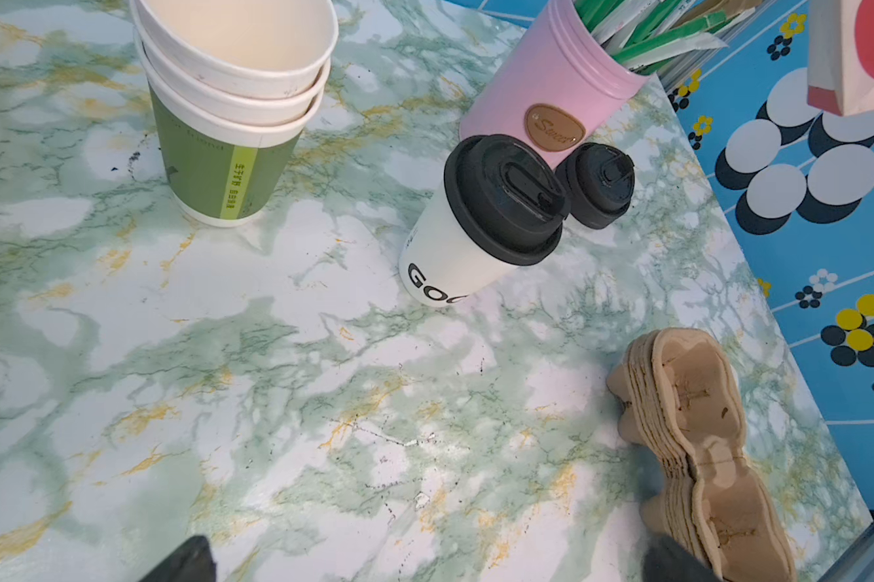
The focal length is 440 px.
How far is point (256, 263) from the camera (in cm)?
30.8
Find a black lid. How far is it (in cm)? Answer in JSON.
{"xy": [506, 195], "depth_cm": 26.9}
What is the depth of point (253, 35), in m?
0.250
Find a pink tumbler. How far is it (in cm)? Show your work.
Location: (558, 86)
Edges: (508, 57), (601, 124)
Span in the image = √((601 − 508)² + (124 − 57)²) = 115 px
Actual span ≈ 9.7 cm
Depth = focal length × actual span ÷ span in the image = 440 × 9.7 ÷ 115 = 37.1 cm
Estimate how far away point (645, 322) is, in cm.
50.0
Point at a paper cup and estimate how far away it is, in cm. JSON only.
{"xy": [231, 8], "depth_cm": 23.7}
